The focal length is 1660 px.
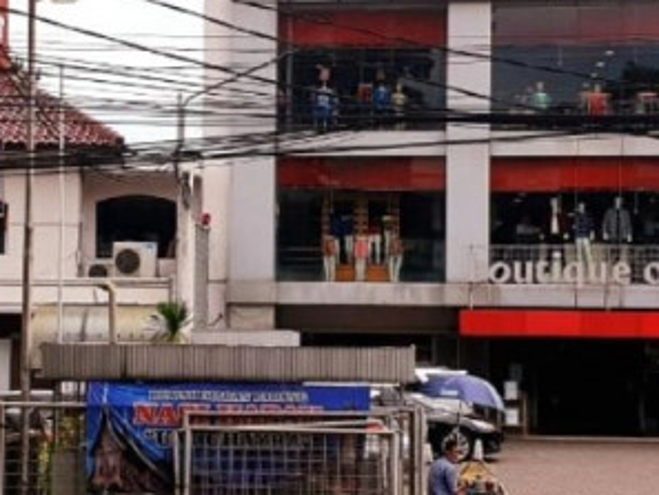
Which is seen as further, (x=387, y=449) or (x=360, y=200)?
(x=360, y=200)

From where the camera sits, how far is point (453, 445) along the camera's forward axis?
61.9 ft

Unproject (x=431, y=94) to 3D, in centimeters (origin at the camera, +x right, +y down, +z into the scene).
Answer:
(233, -351, 3830)

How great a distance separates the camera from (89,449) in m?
15.8

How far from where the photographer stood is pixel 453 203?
3841 centimetres

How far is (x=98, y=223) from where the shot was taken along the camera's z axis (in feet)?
110

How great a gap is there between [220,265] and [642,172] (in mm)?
9888

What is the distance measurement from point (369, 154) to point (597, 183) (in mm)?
5240

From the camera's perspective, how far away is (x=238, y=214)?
38.4 meters

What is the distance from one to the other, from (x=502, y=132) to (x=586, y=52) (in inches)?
104

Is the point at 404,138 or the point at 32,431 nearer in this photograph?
the point at 32,431

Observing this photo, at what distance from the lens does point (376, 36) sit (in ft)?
125

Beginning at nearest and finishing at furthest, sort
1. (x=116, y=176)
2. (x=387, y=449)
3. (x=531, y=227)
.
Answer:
(x=387, y=449) < (x=116, y=176) < (x=531, y=227)

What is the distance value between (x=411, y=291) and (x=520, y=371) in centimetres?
349

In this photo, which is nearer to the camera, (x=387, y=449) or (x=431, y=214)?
(x=387, y=449)

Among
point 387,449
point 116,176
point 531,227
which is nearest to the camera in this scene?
point 387,449

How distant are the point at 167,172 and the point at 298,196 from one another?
6.35 meters

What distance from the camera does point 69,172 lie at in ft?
105

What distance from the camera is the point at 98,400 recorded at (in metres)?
15.8

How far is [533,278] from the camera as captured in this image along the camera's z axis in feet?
125

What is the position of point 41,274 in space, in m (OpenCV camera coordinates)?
(-5.80, 0.54, 33.16)

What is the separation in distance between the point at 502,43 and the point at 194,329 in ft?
37.4

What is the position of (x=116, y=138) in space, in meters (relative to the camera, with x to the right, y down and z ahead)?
(-4.44, -2.27, 34.48)
